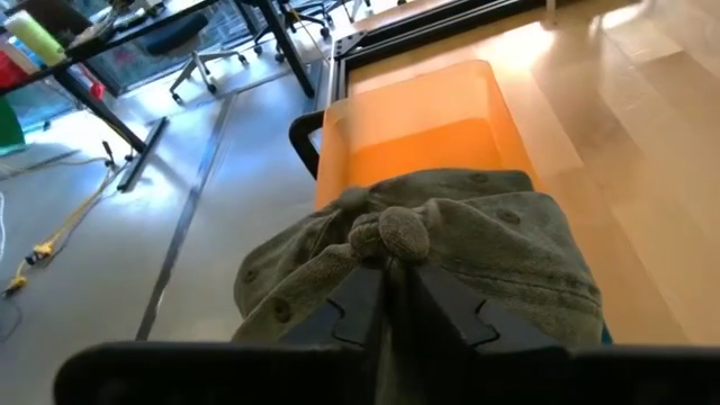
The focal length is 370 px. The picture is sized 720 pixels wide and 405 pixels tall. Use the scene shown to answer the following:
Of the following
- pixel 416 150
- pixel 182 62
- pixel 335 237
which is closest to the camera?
pixel 335 237

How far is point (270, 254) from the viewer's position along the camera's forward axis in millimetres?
205

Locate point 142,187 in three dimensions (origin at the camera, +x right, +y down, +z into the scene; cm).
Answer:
(-145.2, -12.1, 237.7)

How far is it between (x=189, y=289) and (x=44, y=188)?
2.186 meters

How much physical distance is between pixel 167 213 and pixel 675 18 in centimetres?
226.1

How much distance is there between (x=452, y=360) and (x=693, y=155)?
360mm

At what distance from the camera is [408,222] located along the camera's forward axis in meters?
0.103

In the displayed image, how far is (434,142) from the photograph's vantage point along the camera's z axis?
1.385 feet

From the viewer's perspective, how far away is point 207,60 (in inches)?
118.04

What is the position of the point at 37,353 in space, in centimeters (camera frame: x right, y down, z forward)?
(-154.7, 70.3, 171.5)

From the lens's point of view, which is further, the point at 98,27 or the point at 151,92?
the point at 151,92

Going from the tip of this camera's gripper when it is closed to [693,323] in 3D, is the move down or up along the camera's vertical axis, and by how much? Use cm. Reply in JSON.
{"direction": "down", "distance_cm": 5.8}

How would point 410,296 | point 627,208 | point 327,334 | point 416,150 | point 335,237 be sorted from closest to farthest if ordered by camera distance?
point 327,334 → point 410,296 → point 335,237 → point 627,208 → point 416,150

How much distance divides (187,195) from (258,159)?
18.80 inches

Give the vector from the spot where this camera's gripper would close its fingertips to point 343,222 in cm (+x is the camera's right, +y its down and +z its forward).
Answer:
(-2.1, -1.0, 8.6)

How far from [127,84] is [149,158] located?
1.356m

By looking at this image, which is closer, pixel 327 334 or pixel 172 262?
pixel 327 334

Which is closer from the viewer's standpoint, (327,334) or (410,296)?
(327,334)

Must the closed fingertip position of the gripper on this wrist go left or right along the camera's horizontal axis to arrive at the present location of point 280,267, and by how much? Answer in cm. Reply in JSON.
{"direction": "left", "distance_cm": 5.4}

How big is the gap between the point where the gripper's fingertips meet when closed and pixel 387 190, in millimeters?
90

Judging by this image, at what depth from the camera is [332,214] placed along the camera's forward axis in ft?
0.653

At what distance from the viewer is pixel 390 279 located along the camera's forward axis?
98 millimetres

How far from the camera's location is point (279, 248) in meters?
0.203

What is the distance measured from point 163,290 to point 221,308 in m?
0.392

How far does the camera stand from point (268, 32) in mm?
3049

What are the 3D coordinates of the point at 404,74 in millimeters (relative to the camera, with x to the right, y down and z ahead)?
(60, -191, 531)

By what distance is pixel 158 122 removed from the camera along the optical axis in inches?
113.50
